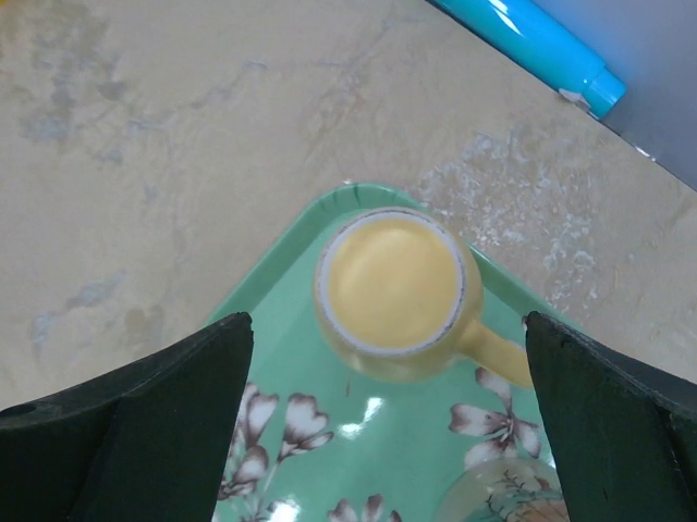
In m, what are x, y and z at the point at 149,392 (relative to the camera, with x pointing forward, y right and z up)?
(0.086, -0.035, -0.023)

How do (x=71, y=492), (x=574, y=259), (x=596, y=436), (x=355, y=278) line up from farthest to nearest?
(x=574, y=259) → (x=355, y=278) → (x=596, y=436) → (x=71, y=492)

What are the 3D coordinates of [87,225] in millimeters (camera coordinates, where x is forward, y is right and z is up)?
(319, -167, 23)

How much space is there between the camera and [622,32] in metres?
0.257

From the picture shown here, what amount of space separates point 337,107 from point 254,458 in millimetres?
218

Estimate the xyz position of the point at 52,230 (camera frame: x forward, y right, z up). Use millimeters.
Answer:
(322, -190, 20)

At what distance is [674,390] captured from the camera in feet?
0.265

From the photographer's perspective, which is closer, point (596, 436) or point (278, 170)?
point (596, 436)

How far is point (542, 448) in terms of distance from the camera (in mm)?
246

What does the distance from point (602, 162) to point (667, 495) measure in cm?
24.8

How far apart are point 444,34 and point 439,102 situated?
49 mm

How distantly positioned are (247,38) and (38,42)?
0.153 meters

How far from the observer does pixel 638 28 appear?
24.8cm

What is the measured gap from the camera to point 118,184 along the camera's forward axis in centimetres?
32.1

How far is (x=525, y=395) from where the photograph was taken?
0.820 feet

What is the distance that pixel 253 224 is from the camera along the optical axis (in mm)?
300

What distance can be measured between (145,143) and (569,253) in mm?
277

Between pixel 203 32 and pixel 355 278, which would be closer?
pixel 355 278

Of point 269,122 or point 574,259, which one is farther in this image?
point 269,122

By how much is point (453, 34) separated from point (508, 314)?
184 millimetres

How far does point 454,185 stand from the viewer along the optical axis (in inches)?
11.16

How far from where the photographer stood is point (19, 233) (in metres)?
0.326

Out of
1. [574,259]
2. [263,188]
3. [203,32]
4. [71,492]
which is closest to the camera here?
[71,492]
